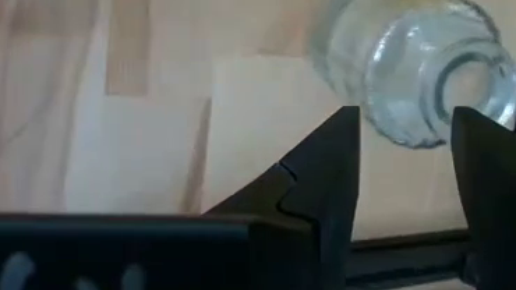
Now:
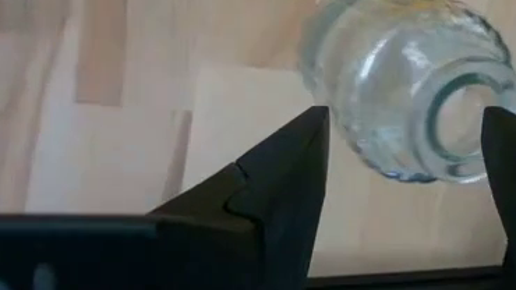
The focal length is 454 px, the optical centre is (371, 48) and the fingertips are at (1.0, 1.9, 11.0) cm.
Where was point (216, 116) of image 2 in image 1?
[234, 102]
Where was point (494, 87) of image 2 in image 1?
[487, 62]
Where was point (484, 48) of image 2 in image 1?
[478, 30]
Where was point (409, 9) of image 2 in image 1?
out of view
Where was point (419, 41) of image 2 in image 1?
[422, 26]
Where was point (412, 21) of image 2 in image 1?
[415, 9]
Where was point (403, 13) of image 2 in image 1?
[407, 2]
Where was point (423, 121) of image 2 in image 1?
[430, 94]
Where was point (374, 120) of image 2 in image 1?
[386, 95]
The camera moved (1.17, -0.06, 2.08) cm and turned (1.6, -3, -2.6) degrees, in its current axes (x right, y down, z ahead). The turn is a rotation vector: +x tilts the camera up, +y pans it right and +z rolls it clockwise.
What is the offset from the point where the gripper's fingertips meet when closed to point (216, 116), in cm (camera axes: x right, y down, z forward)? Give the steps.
Match in image 1: (234, 102)
Lens distortion: small
With the camera's turn undone = (234, 102) rotated by (-1.6, 3, 2.6) degrees = (257, 108)
Parallax in x = 257 - 216 = 41 px
Pixels from centre = 257 - 371 = -114 px
Depth = (focal length * move right - pixels from centre * move ahead) / parallax = (454 * 1.17 - (-114) * 2.08) / 41 = (531.18 - (-237.12)) / 41 = 768.3 / 41 = 18.7 cm
Right of the camera = (x - centre x) * depth / focal length = (216 - 371) * 18.7 / 454 = -6.4 cm
Down from the camera = (y - centre y) * depth / focal length = (116 - 48) * 18.7 / 454 = 2.8 cm
From the fingertips = (right, down, depth) - fingertips = (-6.4, 2.8, 18.7) - (1.0, 1.9, 11.0) = (-7.4, 0.9, 7.7) cm
Would the fingertips close on that exact spot? no
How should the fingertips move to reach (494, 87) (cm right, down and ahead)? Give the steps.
Match in image 1: (487, 62)
Lens distortion: small
With the camera's turn undone = (487, 62) rotated by (-1.6, 3, 2.6) degrees = (512, 81)
Parallax in x = 512 - 494 = 18 px
Pixels from centre = 512 - 371 = 141 px
Depth = (focal length * move right - pixels from centre * move ahead) / parallax = (454 * 1.17 - 141 * 2.08) / 18 = (531.18 - 293.28) / 18 = 237.9 / 18 = 13.2 cm
Right of the camera = (x - centre x) * depth / focal length = (494 - 371) * 13.2 / 454 = 3.6 cm
Down from the camera = (y - centre y) * depth / focal length = (87 - 48) * 13.2 / 454 = 1.1 cm
From the fingertips = (right, down, depth) - fingertips = (3.6, 1.1, 13.2) - (1.0, 1.9, 11.0) = (2.6, -0.8, 2.2) cm
Would the fingertips close on that exact spot? no
